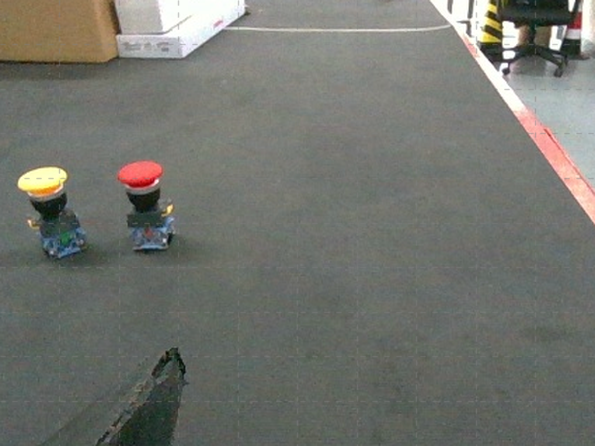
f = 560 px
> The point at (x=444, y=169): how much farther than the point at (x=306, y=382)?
Approx. 0.312 m.
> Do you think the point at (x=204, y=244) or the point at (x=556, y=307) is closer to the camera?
The point at (x=556, y=307).
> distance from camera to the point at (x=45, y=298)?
Approx. 0.485 m.
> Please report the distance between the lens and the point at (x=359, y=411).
Approx. 0.359 m.
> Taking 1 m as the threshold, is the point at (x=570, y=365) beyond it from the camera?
No.
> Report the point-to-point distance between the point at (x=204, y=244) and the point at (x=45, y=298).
Approx. 0.140 m.
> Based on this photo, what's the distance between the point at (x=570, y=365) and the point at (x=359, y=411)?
Approx. 0.158 m.
